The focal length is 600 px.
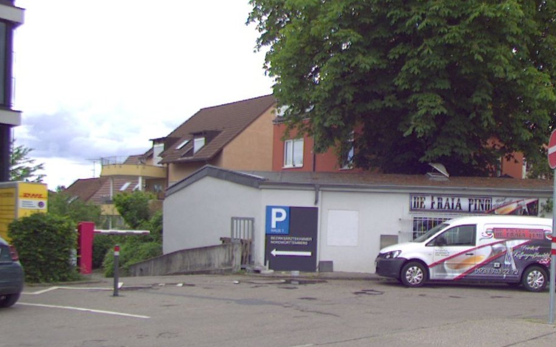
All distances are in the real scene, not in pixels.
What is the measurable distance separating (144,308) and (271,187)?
7996 mm

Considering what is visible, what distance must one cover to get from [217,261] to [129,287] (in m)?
4.87

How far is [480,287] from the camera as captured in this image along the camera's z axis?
14292 millimetres

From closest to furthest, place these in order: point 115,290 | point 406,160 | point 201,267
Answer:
point 115,290
point 201,267
point 406,160

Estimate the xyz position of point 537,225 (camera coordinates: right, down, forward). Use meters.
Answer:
(6.40, 1.22, 14.33)

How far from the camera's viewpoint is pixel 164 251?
22.0 meters

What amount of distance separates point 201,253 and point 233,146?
21.9 m

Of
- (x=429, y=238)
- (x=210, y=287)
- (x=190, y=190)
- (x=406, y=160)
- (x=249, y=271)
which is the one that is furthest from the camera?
(x=406, y=160)

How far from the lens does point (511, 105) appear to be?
19998 mm

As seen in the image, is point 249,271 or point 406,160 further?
point 406,160

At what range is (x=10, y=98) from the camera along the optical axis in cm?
2248

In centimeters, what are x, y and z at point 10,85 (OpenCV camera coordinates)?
(-930, -291, 2247)

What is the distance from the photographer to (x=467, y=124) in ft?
63.8

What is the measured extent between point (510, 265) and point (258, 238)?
276 inches

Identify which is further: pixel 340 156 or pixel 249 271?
pixel 340 156

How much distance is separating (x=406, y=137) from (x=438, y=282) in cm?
715

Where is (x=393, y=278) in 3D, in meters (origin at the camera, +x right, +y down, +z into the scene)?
(3.18, 2.77, 16.18)

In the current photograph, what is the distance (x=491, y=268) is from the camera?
14.2 metres

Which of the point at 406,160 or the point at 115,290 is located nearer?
the point at 115,290

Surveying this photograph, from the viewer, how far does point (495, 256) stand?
14.2 m

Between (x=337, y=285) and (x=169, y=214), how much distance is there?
9419 millimetres

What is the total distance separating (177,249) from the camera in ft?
69.8

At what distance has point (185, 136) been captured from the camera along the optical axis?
4585cm
